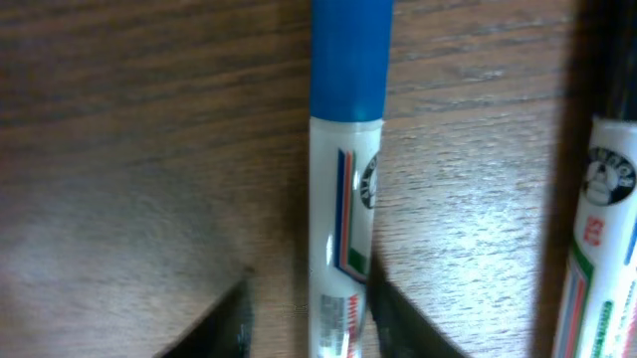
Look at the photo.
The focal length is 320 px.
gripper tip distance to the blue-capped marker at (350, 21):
3 inches
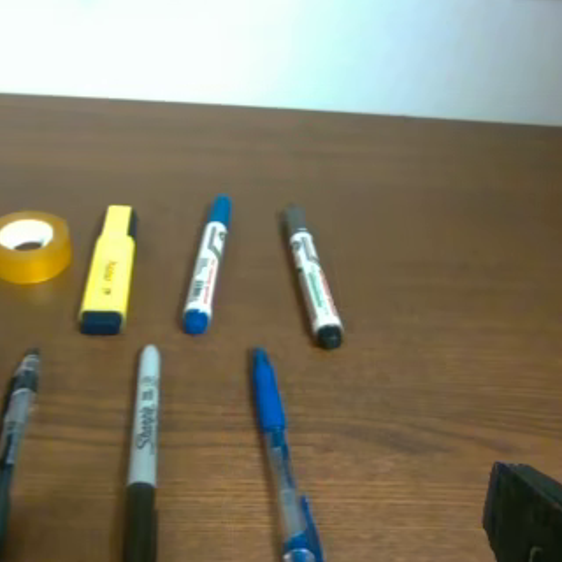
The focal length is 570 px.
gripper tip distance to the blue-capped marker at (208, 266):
11 inches
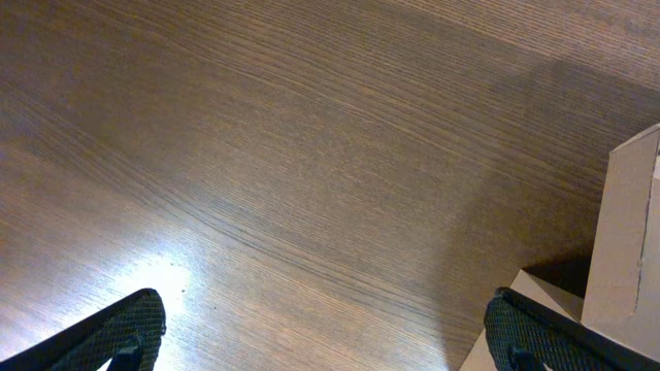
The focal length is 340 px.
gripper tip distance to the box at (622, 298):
7 inches
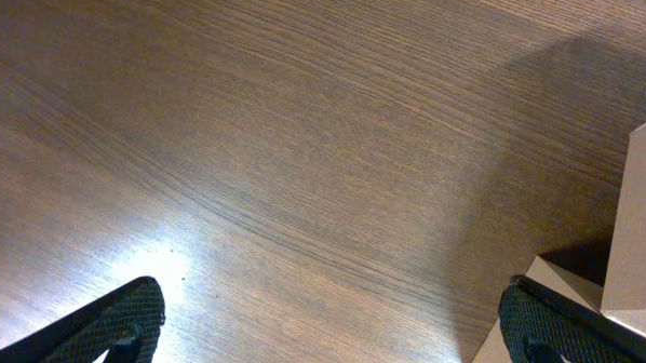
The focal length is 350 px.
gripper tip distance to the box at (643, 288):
8 inches
